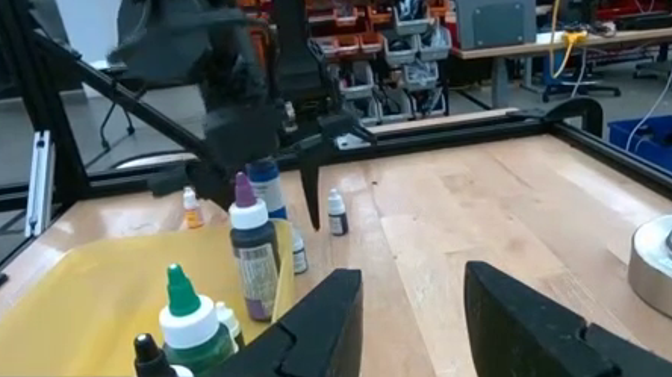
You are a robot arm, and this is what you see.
Relative to the purple-capped bottle at (252,226), does the gripper go toward or away from it when sliding slightly left in the camera's view?
toward
Plotting raw top-origin pixel (x, y) centers on a standard y-up chart, which point sits nearer the chart's top, the purple-capped bottle at (252,226) or the small bottle at (199,344)?
the small bottle
After a vertical cut through the gripper's center, which piece, left or right, should I keep to get rid of the small bottle at (199,344)?
right
If the small bottle at (199,344) slid sideways at a constant speed, which way, right or left, would get it out of the photo later?
right
